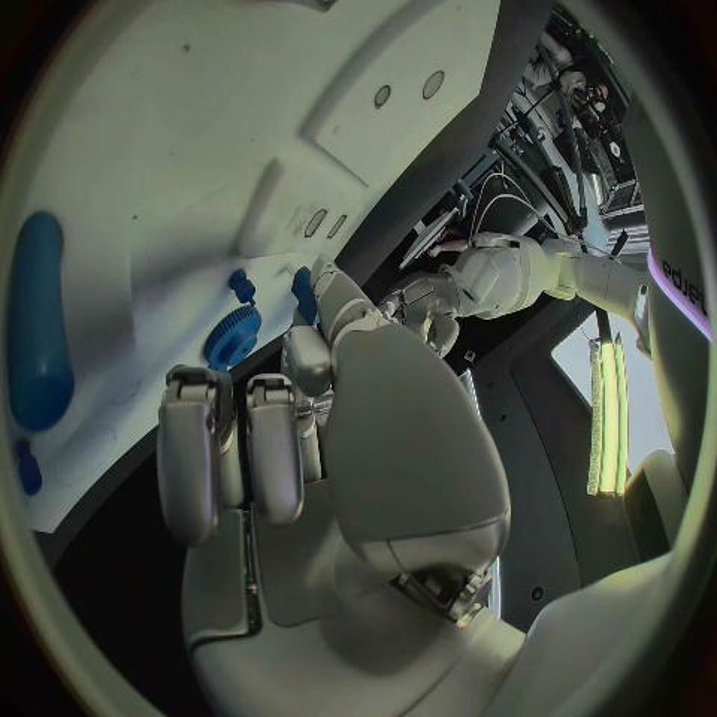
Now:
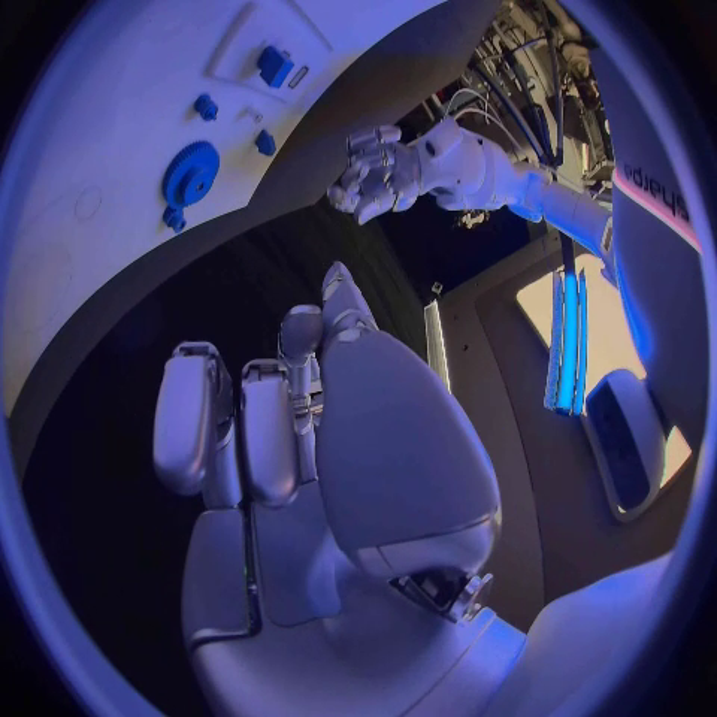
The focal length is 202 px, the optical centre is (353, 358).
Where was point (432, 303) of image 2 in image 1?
[465, 372]
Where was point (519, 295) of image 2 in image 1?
[554, 351]
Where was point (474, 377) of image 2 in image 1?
[513, 447]
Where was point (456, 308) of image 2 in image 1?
[490, 375]
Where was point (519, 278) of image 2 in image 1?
[553, 332]
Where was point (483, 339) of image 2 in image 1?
[520, 406]
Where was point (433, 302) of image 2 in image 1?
[467, 371]
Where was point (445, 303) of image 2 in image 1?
[479, 371]
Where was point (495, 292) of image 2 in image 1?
[529, 352]
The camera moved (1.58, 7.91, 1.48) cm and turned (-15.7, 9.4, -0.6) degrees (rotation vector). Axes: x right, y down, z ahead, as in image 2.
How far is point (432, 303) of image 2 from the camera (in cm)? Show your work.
In image 1: (465, 372)
Lens distortion: too large to triangulate
Depth ≈ 296.8 cm
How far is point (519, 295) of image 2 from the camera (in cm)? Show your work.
In image 1: (554, 351)
Lens distortion: too large to triangulate
Depth ≈ 177.4 cm
